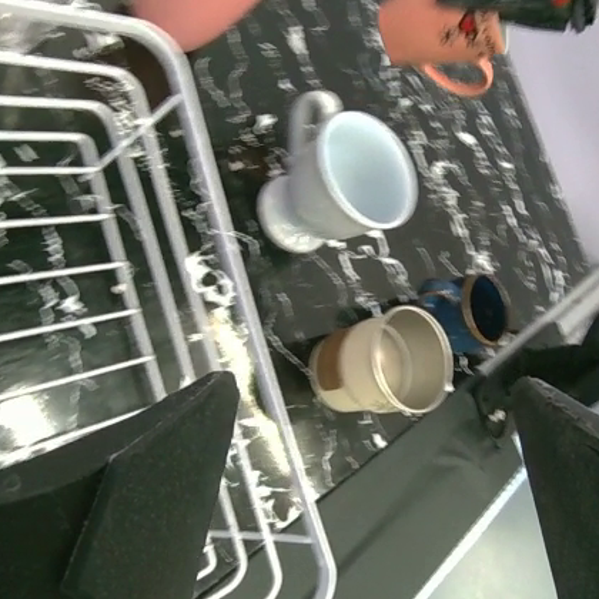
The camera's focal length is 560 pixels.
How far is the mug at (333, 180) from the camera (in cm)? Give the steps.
Actual size ≈ 9.6 cm
Opposite edges: (289, 164), (413, 210)
Size in the image = √((413 - 289)² + (210 - 164)²) = 132 px
Distance from the camera = focal length × actual size / size in the image = 560 × 9.6 / 132 = 40.7 cm
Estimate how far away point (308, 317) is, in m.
0.45
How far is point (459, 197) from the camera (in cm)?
62.1
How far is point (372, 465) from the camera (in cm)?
45.9
